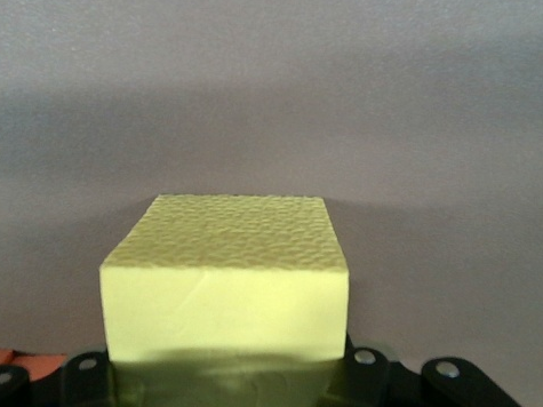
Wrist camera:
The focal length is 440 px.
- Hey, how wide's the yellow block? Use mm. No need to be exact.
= 57
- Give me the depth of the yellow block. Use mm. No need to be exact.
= 102
